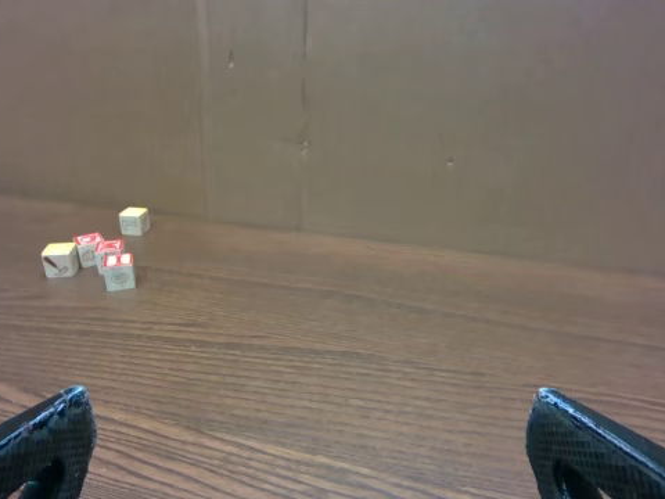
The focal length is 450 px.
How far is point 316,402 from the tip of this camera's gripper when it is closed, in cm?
27.2

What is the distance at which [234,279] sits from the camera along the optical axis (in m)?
0.520

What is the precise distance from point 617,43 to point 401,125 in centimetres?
24.0

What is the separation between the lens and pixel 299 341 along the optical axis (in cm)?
42.0

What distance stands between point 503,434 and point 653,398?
14.4 cm

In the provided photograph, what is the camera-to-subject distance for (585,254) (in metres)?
0.594

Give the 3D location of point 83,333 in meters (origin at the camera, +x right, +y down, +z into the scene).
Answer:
(-0.235, 0.079, 0.411)

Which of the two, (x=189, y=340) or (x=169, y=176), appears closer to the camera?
(x=189, y=340)

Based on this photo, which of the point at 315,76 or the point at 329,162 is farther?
the point at 329,162

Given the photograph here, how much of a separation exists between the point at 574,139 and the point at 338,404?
0.419 meters

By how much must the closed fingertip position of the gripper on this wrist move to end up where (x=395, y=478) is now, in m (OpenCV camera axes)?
(0.046, 0.116, 0.201)

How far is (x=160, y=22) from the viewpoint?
57.7cm

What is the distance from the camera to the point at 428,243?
63.0cm

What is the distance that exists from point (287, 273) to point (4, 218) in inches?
18.12

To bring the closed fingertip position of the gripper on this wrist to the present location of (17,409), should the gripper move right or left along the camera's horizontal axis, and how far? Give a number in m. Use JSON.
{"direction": "left", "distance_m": 0.232}

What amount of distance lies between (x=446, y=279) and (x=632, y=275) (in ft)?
0.790

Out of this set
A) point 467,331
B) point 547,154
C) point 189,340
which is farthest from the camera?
point 547,154

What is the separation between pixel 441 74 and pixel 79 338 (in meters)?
0.484

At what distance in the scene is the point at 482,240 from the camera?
0.613 m

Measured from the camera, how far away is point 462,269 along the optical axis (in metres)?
0.571

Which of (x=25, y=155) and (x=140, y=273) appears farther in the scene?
(x=25, y=155)

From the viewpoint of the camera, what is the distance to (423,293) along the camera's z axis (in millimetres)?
513

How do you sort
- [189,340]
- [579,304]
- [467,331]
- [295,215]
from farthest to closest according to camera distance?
[295,215], [579,304], [467,331], [189,340]

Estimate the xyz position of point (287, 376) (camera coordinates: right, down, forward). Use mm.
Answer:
(-38, 107, 378)

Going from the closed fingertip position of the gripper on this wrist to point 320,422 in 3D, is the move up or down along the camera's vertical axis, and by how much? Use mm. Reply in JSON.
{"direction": "down", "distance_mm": 94}

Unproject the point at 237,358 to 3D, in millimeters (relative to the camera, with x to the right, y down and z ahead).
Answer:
(-84, 96, 395)

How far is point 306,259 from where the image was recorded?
1.883 ft
